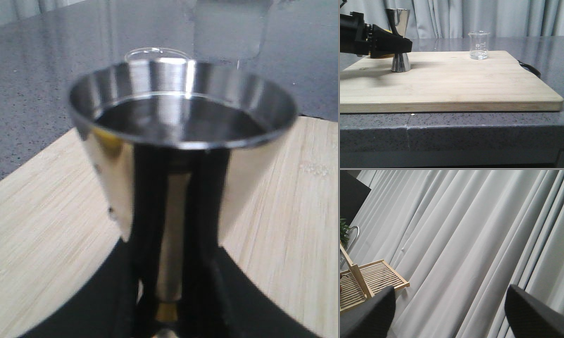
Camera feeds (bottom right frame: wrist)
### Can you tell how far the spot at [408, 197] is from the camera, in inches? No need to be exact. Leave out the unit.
54

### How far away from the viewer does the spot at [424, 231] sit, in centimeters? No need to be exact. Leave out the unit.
105

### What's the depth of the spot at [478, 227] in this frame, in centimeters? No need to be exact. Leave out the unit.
86

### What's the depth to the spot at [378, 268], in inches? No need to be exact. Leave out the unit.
49

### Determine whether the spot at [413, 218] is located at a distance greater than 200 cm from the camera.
No.

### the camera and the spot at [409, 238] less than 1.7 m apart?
Yes.

